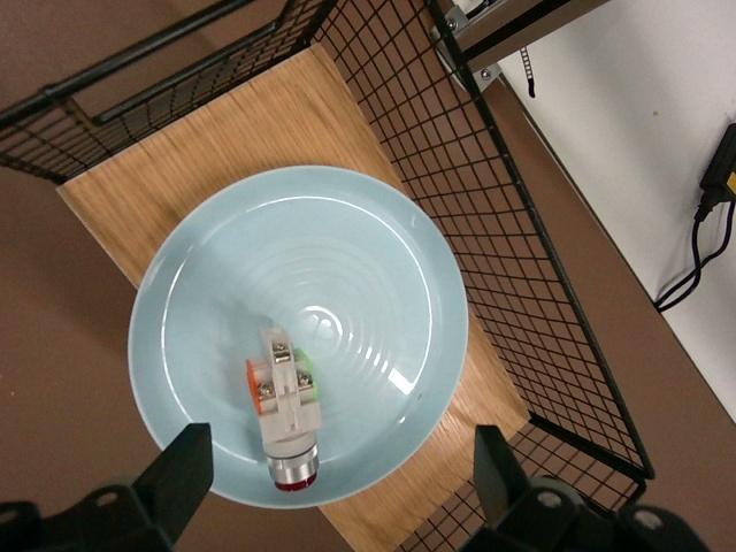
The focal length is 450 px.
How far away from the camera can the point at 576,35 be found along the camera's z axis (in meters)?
0.514

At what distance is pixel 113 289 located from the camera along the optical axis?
14.04 inches

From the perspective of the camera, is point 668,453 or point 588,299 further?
point 668,453

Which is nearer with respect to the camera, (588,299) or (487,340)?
(487,340)

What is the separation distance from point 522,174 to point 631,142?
7.31 inches

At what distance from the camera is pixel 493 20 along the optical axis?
373mm

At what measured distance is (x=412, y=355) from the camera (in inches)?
10.72

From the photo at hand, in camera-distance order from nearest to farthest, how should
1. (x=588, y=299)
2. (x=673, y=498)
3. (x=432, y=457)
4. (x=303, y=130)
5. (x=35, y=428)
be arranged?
(x=303, y=130), (x=432, y=457), (x=35, y=428), (x=588, y=299), (x=673, y=498)

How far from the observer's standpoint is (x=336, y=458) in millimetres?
263

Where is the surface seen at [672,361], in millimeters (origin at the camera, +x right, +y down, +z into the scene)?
(429, 115, 631)

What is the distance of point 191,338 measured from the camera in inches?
8.96

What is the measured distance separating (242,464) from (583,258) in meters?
0.468

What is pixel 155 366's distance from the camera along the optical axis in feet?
0.712

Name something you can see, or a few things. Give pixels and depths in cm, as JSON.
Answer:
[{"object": "plate", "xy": [345, 265], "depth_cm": 25.3}, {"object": "button", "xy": [285, 397], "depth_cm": 21.3}]

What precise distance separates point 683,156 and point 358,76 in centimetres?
56.6

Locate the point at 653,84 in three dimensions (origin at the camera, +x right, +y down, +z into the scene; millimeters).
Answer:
(363, -253, 568)

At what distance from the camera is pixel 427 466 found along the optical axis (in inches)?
11.78

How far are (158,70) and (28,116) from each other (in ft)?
0.869
